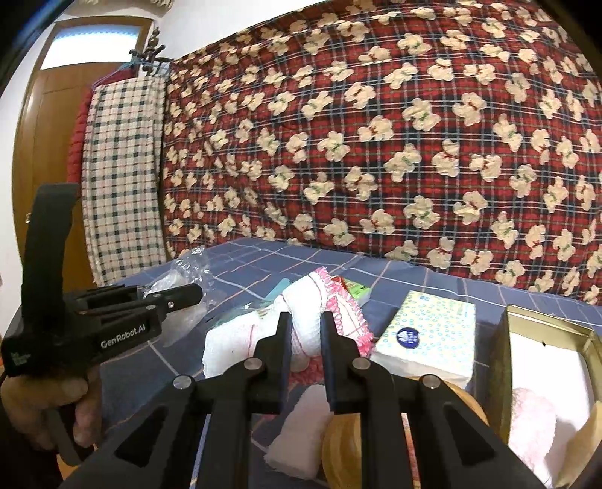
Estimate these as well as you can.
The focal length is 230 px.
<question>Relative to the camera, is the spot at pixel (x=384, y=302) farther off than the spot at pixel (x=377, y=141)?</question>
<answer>No.</answer>
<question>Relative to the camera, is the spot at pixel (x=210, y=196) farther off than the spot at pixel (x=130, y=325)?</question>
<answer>Yes.</answer>
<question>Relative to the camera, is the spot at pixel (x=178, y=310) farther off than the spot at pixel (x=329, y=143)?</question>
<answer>No.</answer>
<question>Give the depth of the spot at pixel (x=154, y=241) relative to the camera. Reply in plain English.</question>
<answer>About 34.2in.</answer>
